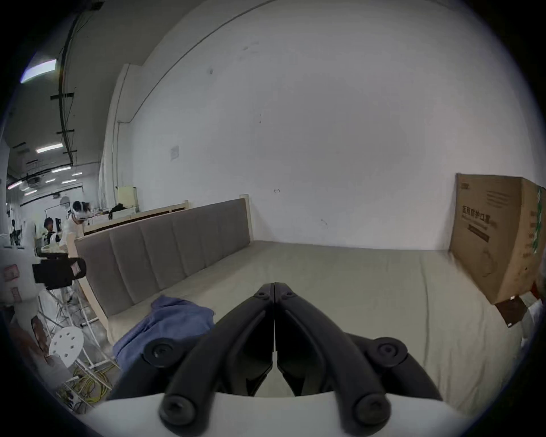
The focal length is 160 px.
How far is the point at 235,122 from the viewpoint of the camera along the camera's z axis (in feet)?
3.87

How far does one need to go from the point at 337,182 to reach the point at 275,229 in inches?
22.45

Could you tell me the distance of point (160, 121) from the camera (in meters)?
1.76

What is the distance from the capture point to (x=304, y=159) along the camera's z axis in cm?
100.1

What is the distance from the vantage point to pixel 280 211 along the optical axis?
117.1 cm

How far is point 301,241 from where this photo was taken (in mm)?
1147

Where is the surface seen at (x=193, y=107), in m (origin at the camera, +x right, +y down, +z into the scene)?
(-0.885, -1.240, 1.380)

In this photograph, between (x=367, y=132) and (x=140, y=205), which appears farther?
(x=140, y=205)

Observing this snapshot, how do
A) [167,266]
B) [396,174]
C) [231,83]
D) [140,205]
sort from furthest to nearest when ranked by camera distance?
[140,205]
[231,83]
[396,174]
[167,266]

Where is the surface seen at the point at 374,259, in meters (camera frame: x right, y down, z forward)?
(0.552, 0.224, 0.755)

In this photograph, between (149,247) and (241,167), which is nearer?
(149,247)

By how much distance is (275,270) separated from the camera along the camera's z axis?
80.1 cm

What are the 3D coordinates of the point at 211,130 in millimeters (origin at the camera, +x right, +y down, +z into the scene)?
(-586, -841, 1321)

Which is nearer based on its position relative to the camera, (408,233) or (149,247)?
(149,247)

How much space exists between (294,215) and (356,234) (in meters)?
0.44

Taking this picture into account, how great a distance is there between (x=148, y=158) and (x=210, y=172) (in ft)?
5.98

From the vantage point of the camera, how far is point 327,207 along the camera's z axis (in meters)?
1.00

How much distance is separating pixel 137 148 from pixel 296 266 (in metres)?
3.76

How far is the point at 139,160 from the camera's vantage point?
2381 mm

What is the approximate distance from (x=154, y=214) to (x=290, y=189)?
1.27m

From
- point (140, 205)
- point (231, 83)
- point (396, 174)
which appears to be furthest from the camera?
point (140, 205)

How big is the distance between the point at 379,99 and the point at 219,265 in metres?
1.42

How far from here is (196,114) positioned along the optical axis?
1.38 metres
